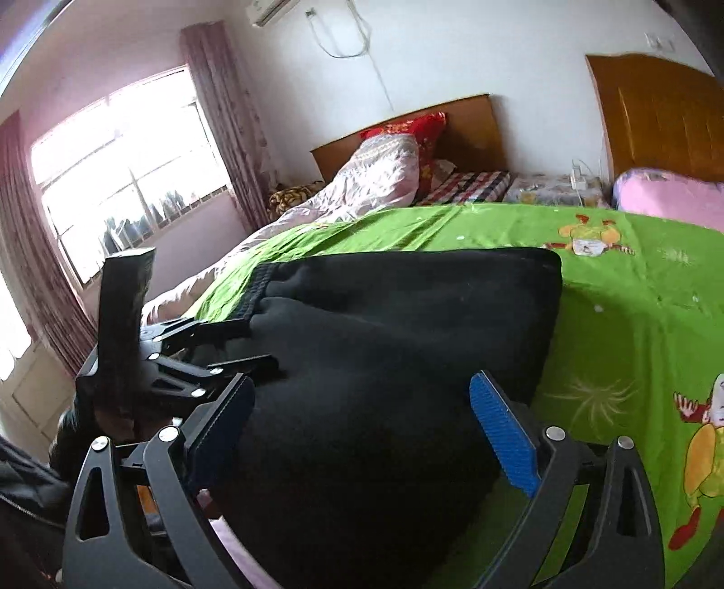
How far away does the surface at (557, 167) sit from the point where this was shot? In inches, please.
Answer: 44.9
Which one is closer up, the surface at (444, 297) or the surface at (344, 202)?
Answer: surface at (444, 297)
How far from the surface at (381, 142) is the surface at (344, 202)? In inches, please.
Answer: 16.2
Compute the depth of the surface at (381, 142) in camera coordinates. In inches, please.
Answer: 54.8
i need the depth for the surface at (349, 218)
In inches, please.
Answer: 45.5
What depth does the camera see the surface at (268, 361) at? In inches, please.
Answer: 7.6
